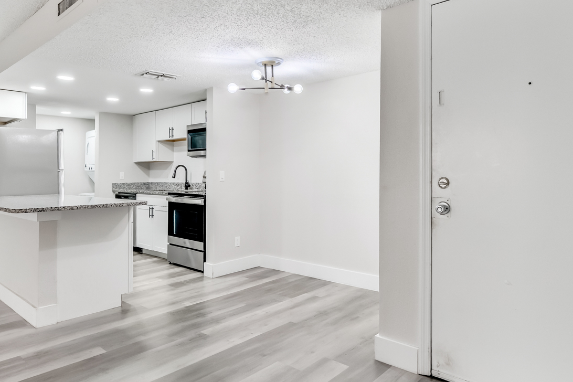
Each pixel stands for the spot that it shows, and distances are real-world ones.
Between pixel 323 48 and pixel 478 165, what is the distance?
5.46 ft

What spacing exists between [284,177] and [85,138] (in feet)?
17.5

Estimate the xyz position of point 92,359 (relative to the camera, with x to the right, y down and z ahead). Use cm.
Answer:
(-122, 104, 258)

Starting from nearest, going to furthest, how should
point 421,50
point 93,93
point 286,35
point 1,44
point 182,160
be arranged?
point 421,50
point 286,35
point 1,44
point 93,93
point 182,160

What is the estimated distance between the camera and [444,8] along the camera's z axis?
90.6 inches

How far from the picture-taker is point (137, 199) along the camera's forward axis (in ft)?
19.9

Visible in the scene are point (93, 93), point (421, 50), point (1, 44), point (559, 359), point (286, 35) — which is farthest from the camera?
point (93, 93)

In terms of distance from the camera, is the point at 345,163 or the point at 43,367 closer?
the point at 43,367

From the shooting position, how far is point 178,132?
5929 mm

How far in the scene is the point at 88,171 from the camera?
7970mm

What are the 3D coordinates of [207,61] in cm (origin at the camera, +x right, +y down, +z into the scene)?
(-71, -117, 364)

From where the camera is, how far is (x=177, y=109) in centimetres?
591

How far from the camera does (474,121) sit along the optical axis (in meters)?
2.21

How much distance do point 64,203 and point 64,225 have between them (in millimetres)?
182

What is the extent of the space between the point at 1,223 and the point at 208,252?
78.9 inches

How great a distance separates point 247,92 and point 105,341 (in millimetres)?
3143

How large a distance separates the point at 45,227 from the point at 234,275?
2158mm

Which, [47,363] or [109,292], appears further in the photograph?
[109,292]

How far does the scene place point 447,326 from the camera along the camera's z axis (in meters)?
2.34

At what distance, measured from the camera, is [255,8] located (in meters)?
2.49

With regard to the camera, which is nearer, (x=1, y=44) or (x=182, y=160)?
(x=1, y=44)

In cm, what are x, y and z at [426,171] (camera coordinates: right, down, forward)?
(80, -12, 239)

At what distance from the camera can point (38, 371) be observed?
241cm
